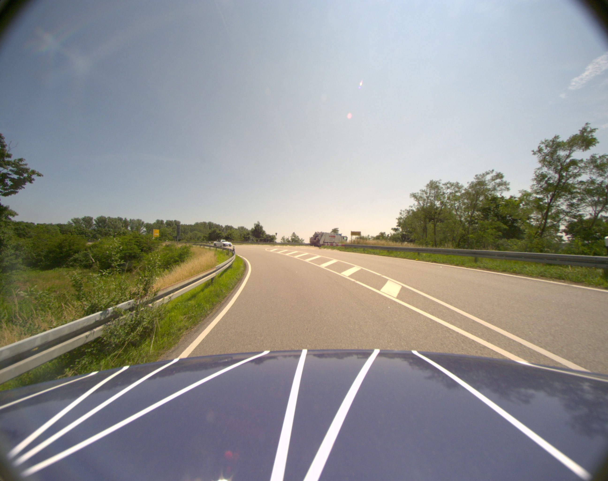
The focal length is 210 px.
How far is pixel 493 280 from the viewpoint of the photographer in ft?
23.7

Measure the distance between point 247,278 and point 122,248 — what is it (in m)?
35.0

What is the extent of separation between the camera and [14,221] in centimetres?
2753

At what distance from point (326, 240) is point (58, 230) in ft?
186

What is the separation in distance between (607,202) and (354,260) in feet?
40.7

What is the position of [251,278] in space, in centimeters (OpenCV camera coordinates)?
(-248, 164, 987)

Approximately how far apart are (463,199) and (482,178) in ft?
9.87

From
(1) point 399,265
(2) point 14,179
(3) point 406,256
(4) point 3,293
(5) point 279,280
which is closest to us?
(5) point 279,280

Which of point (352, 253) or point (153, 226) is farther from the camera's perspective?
point (153, 226)

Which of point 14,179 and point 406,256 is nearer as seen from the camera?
point 406,256

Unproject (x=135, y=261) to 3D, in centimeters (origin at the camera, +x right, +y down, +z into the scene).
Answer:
(-2615, 289, 3294)

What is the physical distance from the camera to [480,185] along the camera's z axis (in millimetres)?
14886

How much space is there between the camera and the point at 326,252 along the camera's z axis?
975 inches

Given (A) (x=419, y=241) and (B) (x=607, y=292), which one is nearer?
(B) (x=607, y=292)

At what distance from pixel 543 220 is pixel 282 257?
17.6 meters

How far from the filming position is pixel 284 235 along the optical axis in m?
72.9

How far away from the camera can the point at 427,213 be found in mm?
21667

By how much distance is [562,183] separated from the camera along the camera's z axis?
11968 mm

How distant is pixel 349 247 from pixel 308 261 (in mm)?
9117

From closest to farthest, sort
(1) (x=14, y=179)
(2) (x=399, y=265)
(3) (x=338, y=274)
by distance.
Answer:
1. (3) (x=338, y=274)
2. (2) (x=399, y=265)
3. (1) (x=14, y=179)

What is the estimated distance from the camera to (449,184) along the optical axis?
64.4 feet

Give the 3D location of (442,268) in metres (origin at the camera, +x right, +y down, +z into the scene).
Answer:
(6.71, 1.24, 10.45)

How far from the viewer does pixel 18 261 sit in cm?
2561
